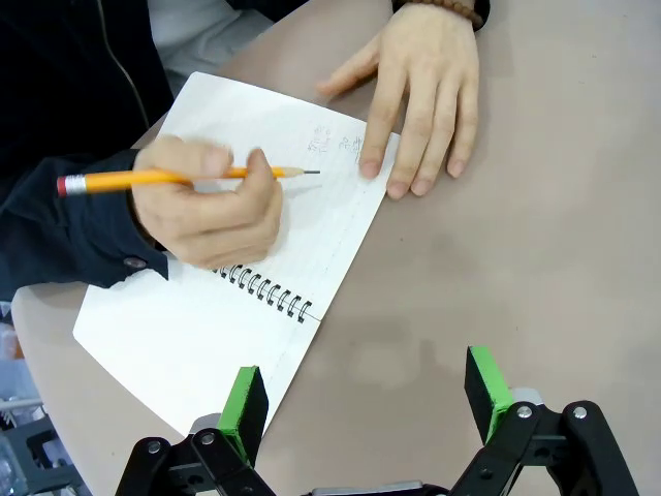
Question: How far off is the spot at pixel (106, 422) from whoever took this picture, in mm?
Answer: Somewhere near 280 mm.

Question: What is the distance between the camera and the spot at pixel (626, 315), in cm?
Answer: It's roughly 20.5 cm from the lens.

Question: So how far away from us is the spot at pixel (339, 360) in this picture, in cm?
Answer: About 24.5 cm from the camera.

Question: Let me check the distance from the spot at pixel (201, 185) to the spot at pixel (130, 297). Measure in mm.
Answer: 114 mm

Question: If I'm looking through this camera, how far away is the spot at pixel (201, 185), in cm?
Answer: About 28.0 cm.

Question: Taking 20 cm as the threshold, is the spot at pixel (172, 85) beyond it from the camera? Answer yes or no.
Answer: yes

